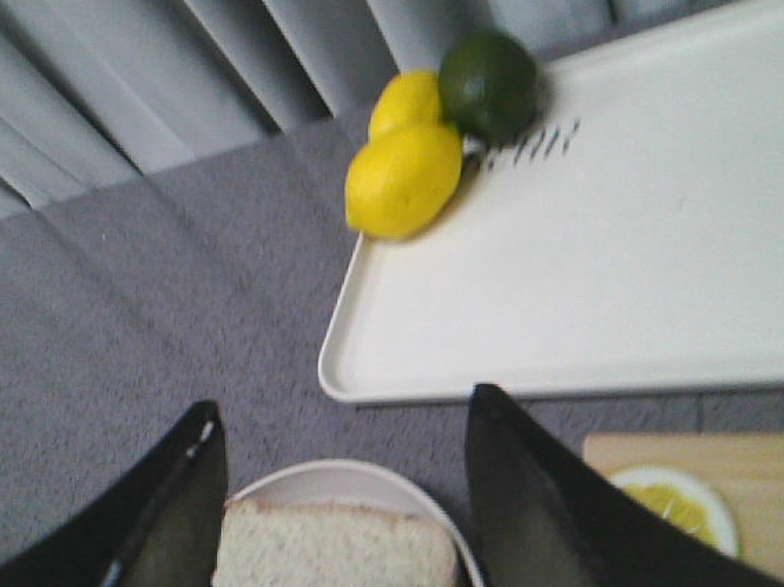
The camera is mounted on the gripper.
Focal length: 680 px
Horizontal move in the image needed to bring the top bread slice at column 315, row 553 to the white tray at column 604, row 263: right.
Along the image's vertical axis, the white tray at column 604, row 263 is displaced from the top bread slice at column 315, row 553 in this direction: up.
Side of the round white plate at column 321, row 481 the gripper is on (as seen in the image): right
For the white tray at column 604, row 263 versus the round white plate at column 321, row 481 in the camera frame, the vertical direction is up.
